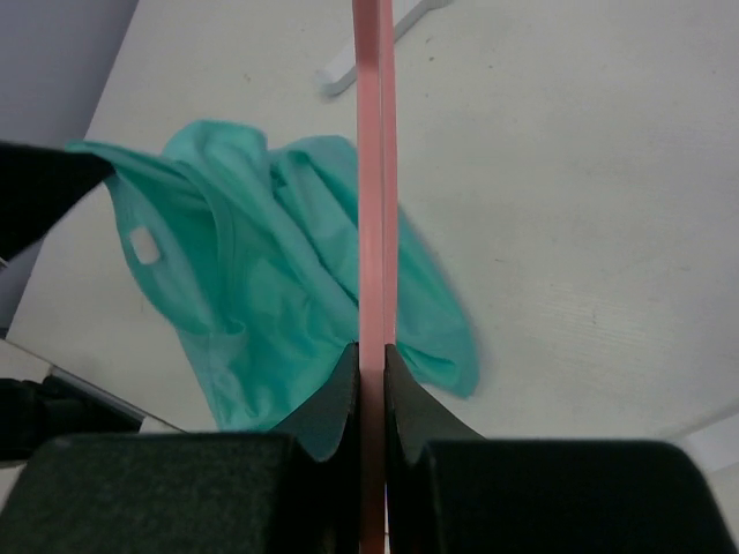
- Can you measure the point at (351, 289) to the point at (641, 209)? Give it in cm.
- 27.3 centimetres
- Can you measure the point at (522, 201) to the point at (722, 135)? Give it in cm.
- 17.4 centimetres
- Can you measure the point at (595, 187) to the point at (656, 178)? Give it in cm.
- 5.0 centimetres
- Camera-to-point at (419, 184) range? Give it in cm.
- Somewhere near 48.9 centimetres.
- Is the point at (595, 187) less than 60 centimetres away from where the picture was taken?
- yes
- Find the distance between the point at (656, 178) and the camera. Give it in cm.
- 40.2 centimetres from the camera.
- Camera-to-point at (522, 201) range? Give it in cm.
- Close to 44.3 centimetres.
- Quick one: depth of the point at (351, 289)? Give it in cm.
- 43.9 centimetres.
